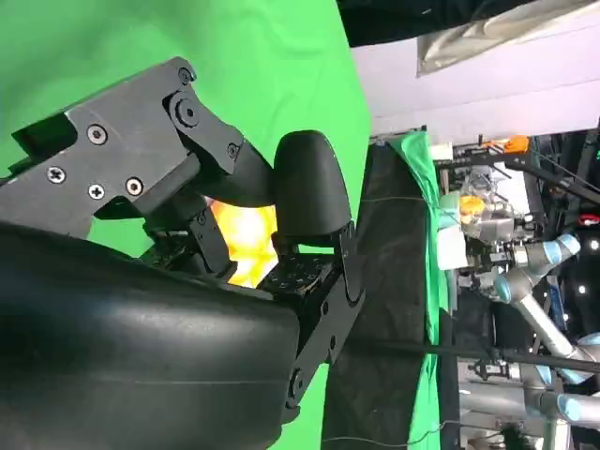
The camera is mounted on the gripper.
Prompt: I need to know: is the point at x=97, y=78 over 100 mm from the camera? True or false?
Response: True

